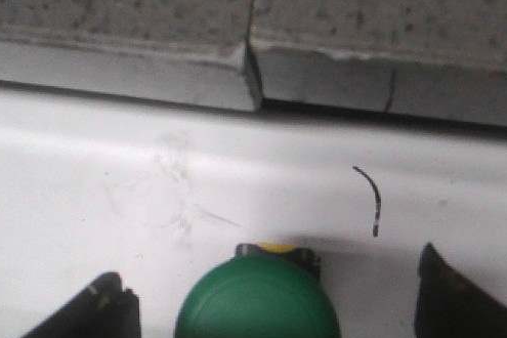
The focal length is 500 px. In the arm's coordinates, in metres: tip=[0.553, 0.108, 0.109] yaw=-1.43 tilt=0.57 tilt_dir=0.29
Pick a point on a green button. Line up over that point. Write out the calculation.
Green button: at (257, 337)
Going straight down, the gripper lands at: (277, 305)
Error right in the picture ~ -0.004 m
Error up in the picture ~ -0.007 m
Picture right, in the arm's axes = (cos(yaw), sin(yaw)) = (cos(-1.43), sin(-1.43)) = (0.140, -0.990)
Picture up, in the arm's axes = (-sin(yaw), cos(yaw)) = (0.990, 0.140)
Move = error right * picture right + error up * picture up = -0.004 * (0.140, -0.990) + (-0.007) * (0.990, 0.140) = (-0.007, 0.003) m
Goal = tip + move = (0.553, 0.108) + (-0.007, 0.003) = (0.546, 0.111) m
Length of the move = sqrt((-0.007)**2 + 0.003**2) = 0.008 m
Lined up before moving (within 0.02 m)? 0.008 < 0.02, so yes
